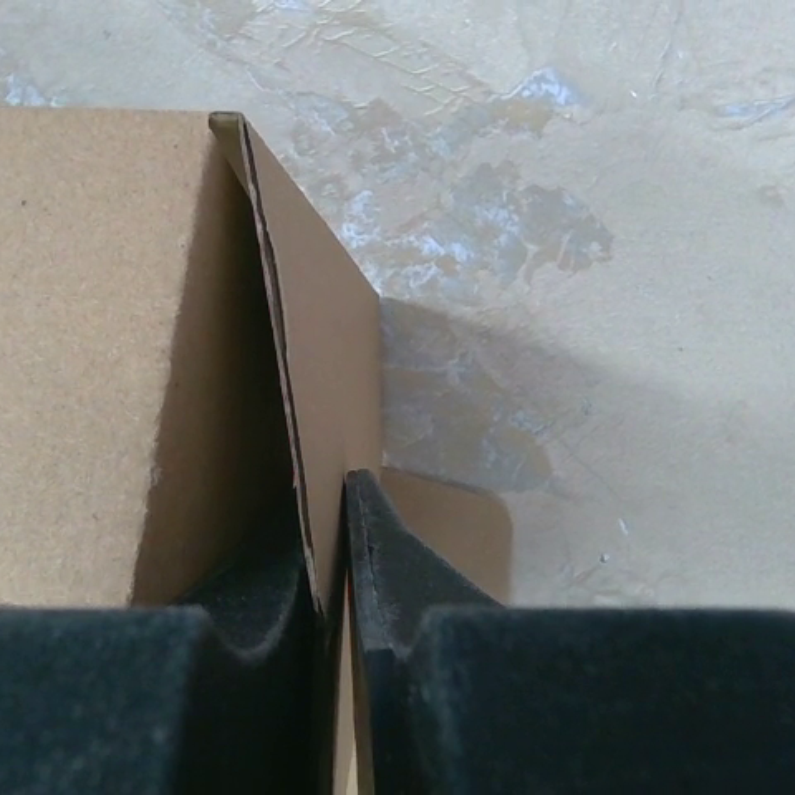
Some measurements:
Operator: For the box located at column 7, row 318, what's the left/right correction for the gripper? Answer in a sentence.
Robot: For the fingers to line up with the box located at column 7, row 318, the hand should shift 3.8 centimeters to the left.
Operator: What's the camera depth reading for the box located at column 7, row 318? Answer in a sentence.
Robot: The camera sees the box located at column 7, row 318 at a depth of 8.4 centimeters.
